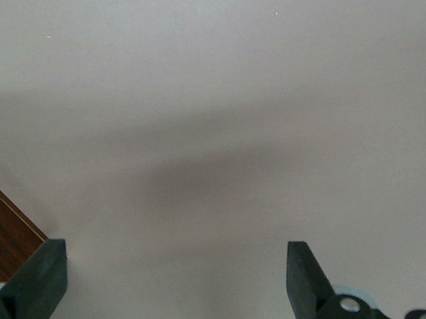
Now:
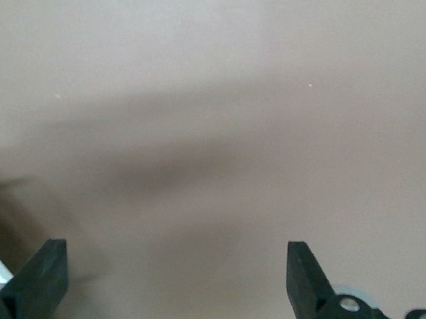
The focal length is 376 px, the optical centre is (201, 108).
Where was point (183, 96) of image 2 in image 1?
[159, 29]
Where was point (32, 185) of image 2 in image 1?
[31, 119]
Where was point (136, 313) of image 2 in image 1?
[133, 238]
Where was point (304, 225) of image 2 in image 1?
[284, 148]
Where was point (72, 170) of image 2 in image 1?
[65, 103]
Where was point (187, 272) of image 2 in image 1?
[177, 197]
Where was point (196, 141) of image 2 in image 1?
[175, 71]
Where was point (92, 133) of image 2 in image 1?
[80, 68]
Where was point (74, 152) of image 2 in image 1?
[66, 87]
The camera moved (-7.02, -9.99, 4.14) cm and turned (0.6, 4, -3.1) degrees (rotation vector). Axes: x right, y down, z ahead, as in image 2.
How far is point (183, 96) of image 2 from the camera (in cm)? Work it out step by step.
Same point in image 1: (159, 29)
Lens distortion: small
With the camera's turn undone = (159, 29) rotated by (-0.6, -4, 3.1) degrees = (137, 29)
Disparity in y = 29 - 96 = -67 px
Pixels from centre = 29 - 108 = -79 px
Depth = (focal length · move down - pixels from centre · move ahead) / disparity = (376 · (-9.99) - (-79) · 4.14) / (-67) = (-3756.24 - (-327.06)) / (-67) = -3429.18 / (-67) = 51.2 cm
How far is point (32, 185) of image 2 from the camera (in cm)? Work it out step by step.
Same point in image 1: (31, 119)
Lens distortion: small
With the camera's turn undone = (31, 119) rotated by (-0.6, -4, 3.1) degrees = (-2, 113)
Disparity in y = 113 - 185 = -72 px
Pixels from centre = 113 - 108 = 5 px
Depth = (focal length · move down - pixels from centre · move ahead) / disparity = (376 · (-9.99) - 5 · 4.14) / (-72) = (-3756.24 - 20.7) / (-72) = -3776.94 / (-72) = 52.5 cm
